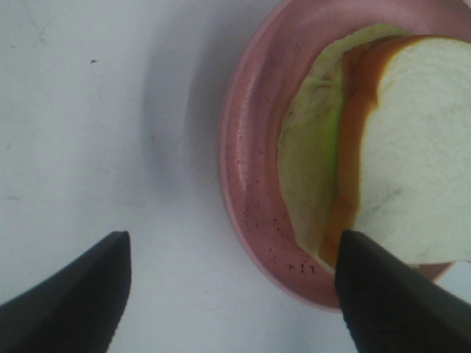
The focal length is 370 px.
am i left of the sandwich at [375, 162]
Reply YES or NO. YES
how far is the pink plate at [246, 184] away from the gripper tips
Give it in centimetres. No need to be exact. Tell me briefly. Roughly 10 cm.
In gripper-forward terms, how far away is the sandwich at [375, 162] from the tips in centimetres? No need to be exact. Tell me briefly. The sandwich at [375, 162]: 8 cm.
